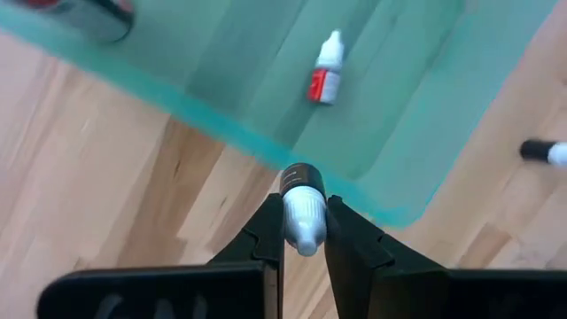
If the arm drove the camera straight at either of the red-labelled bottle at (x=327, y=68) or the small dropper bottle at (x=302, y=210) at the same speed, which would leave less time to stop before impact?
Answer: the small dropper bottle
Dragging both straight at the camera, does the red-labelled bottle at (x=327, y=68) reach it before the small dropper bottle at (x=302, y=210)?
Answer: no
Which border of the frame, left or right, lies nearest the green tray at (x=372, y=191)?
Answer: right
